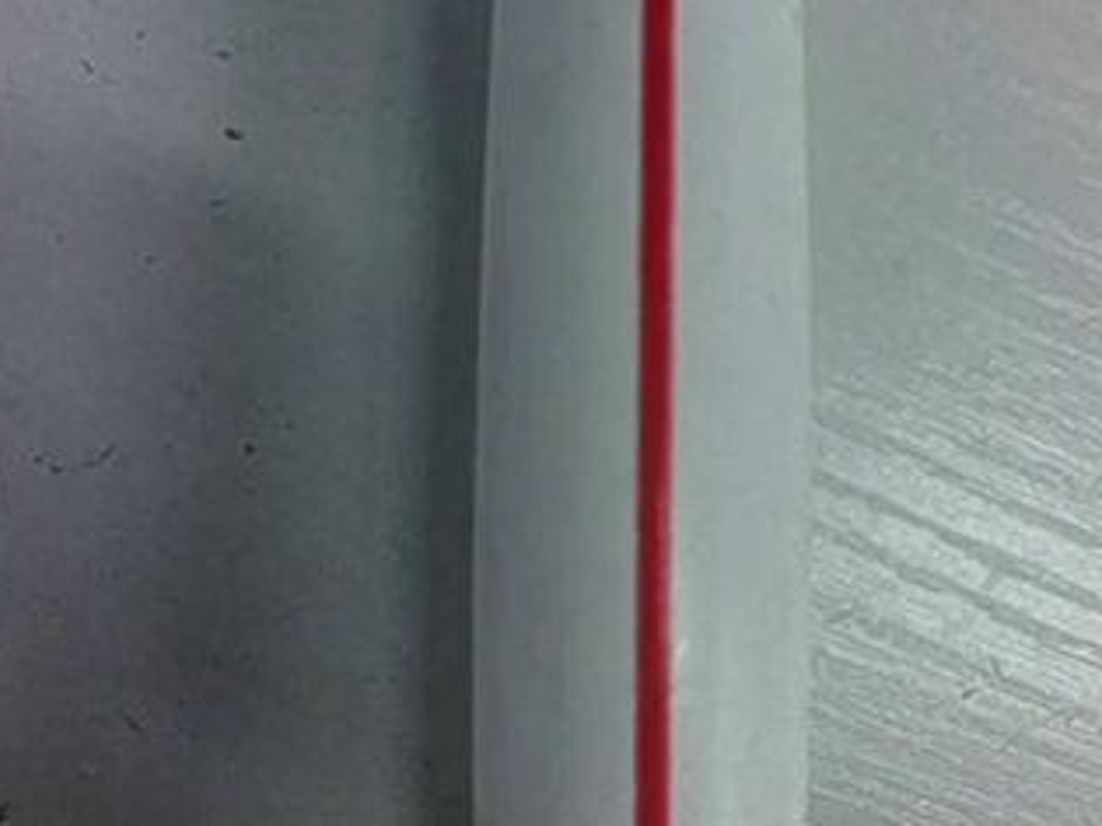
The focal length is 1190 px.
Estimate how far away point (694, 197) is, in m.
0.08
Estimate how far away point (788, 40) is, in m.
0.09
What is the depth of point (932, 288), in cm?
10.5
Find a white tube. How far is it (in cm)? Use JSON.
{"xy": [638, 579], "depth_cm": 7.6}
